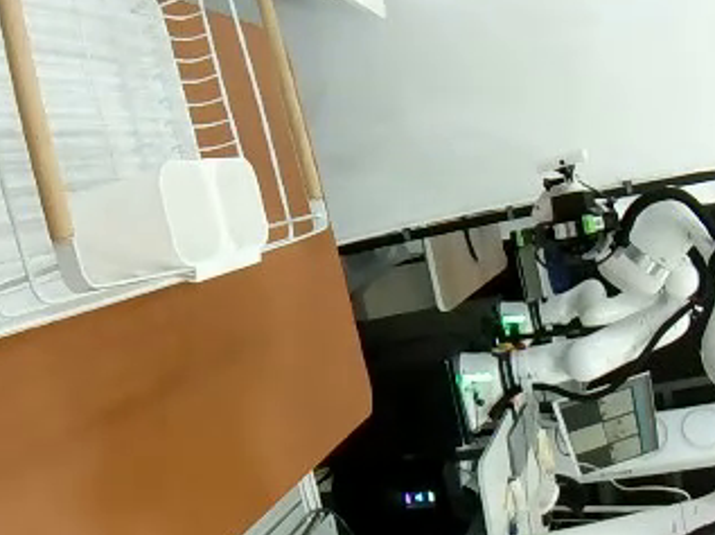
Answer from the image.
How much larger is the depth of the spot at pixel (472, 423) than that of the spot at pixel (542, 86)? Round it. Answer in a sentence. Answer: It's 0.4 m farther away.
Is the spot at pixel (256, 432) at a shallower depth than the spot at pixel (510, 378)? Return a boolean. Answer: True
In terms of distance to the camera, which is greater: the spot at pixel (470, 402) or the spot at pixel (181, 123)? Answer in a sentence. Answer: My answer is the spot at pixel (470, 402).
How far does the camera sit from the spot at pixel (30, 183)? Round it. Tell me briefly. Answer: Somewhere near 0.6 m.
